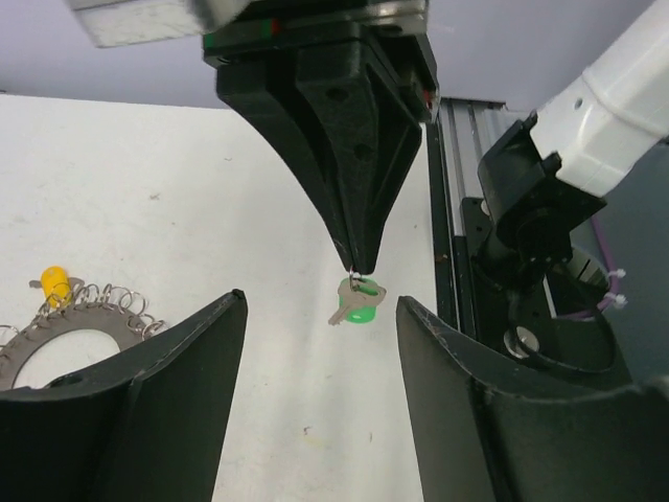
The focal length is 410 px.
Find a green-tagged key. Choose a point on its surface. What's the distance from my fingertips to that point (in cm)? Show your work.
Where the fingertips would meet: pixel (318, 303), depth: about 14.9 cm
Green-tagged key: pixel (361, 295), depth: about 22.0 cm
Ahead = object depth - fingertip depth = 22.0 - 14.9 = 7.1 cm
Right of the fingertips: about 2.0 cm
Down from the fingertips: about 0.4 cm
Straight-line distance = sqrt(ahead^2 + right^2 + down^2) = sqrt(7.1^2 + 2.0^2 + 0.4^2) = 7.4 cm
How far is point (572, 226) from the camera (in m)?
0.305
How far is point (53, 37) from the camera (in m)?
0.581
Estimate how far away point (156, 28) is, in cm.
9.5
